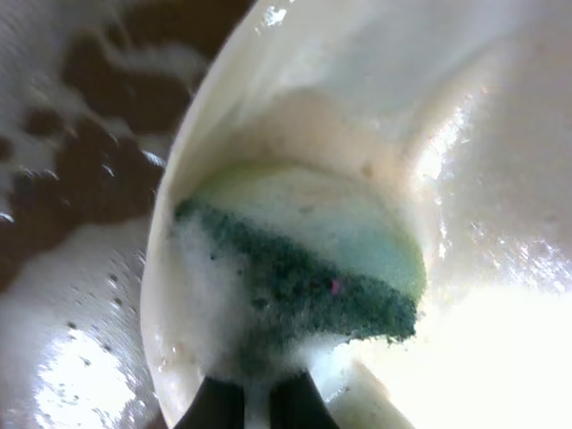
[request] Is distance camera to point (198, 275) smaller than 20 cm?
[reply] Yes.
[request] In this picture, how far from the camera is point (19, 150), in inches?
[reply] 3.2 in.
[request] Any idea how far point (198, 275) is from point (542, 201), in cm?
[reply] 7.6 cm.
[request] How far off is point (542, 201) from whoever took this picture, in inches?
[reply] 3.5 in.
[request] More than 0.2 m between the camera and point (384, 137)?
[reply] No.
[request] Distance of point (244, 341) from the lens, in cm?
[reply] 7.4 cm.
